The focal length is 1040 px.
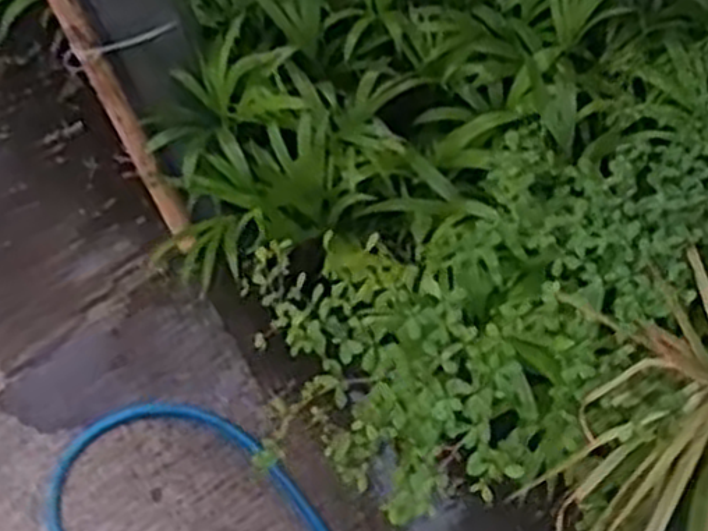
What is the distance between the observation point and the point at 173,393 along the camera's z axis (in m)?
1.754

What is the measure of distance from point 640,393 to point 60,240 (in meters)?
1.313

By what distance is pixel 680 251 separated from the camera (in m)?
1.103

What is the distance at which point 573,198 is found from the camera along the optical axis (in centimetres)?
113.5

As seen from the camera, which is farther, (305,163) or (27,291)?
(27,291)

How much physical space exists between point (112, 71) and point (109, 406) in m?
0.545

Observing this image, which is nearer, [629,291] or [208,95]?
[629,291]

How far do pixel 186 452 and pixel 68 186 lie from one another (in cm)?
64.6

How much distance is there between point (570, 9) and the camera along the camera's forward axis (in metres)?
1.596

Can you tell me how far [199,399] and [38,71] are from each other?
0.819 metres

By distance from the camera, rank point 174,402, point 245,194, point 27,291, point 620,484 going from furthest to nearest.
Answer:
point 27,291, point 174,402, point 245,194, point 620,484

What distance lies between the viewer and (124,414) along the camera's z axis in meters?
1.763

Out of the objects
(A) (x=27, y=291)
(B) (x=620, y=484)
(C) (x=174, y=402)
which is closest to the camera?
(B) (x=620, y=484)

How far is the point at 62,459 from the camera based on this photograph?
173.8 cm

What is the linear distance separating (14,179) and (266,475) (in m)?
0.839

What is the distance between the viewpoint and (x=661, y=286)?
3.558 feet

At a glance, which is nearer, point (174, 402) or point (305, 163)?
point (305, 163)

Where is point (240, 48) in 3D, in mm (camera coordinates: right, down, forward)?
(-165, -324, 1626)

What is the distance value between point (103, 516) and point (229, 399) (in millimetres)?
265

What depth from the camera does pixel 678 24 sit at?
1.630 meters

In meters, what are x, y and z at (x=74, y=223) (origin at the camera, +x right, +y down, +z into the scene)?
(-0.512, -0.073, 2.026)

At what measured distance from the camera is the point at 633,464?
0.992 metres

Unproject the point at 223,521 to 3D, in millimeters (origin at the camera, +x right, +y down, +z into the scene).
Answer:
(-199, 398, 1617)
